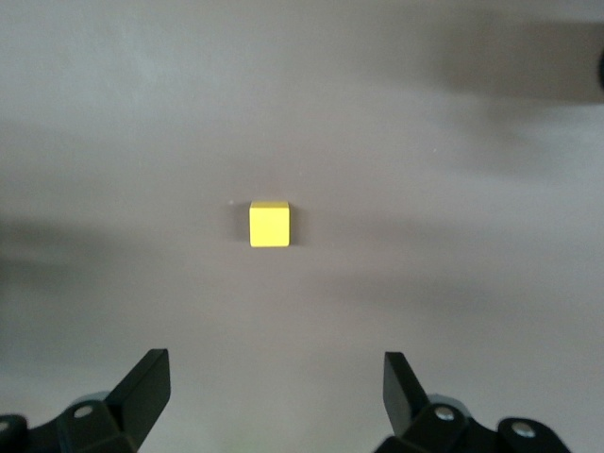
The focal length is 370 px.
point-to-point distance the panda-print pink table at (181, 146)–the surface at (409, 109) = Panda-print pink table not visible.
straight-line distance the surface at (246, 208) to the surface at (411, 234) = 9 in.
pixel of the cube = (269, 226)
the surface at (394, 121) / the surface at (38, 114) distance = 18 in.
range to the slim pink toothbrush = Slim pink toothbrush not visible.
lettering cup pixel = Not in the image.
